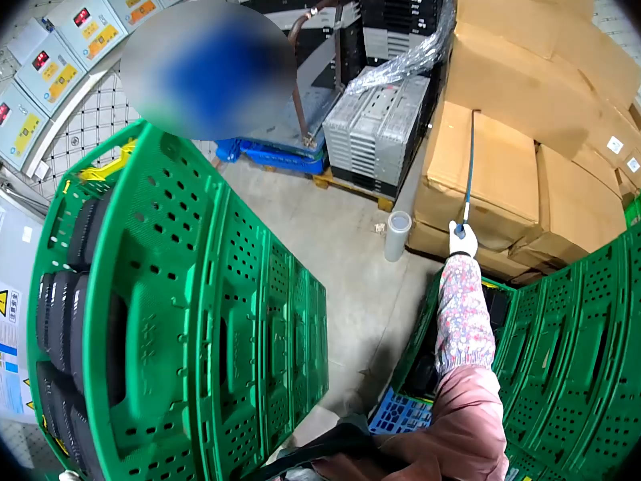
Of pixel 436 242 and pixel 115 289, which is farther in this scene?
pixel 436 242

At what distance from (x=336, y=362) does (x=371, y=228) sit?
2.808ft

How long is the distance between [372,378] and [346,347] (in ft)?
0.792

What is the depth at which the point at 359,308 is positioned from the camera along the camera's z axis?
139.0cm

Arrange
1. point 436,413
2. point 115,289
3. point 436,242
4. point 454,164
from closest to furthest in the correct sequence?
point 115,289
point 436,413
point 454,164
point 436,242

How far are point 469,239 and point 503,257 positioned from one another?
59.6 centimetres

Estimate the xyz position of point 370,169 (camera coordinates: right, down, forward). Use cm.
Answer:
(26.4, -37.4, 124.3)

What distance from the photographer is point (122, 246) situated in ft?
0.663

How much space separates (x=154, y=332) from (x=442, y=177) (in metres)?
0.812

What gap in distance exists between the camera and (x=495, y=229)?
0.781 meters

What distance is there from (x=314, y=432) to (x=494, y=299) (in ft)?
3.818

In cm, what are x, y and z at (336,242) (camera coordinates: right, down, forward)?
(10.4, 1.1, 158.3)

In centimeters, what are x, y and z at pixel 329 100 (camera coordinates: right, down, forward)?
(4.9, -79.6, 123.8)

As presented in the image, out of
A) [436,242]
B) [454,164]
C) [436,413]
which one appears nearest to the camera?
[436,413]

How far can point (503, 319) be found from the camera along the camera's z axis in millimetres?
899

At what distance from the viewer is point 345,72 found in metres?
1.126

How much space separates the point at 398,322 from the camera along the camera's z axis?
134.1 centimetres

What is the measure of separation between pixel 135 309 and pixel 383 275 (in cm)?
138.7

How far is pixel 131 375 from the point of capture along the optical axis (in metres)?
0.180

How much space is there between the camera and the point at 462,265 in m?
0.488

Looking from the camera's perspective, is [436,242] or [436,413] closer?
[436,413]

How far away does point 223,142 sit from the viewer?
1.951m
